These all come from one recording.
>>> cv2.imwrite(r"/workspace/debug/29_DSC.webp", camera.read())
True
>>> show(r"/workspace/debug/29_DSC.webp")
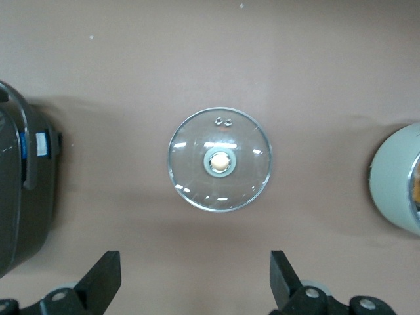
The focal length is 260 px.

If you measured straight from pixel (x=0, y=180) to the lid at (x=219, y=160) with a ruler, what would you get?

38.2 centimetres.

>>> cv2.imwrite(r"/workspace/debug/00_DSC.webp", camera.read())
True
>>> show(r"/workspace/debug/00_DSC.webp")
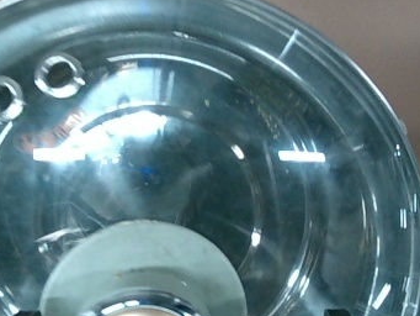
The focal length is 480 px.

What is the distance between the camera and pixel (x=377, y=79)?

33.3 centimetres.

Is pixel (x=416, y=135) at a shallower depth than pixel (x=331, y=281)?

No.

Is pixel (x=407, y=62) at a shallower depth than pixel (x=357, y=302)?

No.

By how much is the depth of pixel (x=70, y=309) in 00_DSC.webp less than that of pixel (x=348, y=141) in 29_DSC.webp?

43.1 centimetres.

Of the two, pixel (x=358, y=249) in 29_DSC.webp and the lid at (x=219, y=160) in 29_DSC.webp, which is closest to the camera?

The lid at (x=219, y=160) in 29_DSC.webp.

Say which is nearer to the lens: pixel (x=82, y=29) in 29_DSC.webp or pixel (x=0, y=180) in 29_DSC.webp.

Pixel (x=0, y=180) in 29_DSC.webp.

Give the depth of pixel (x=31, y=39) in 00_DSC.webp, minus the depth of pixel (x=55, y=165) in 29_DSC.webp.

-40.7 centimetres.

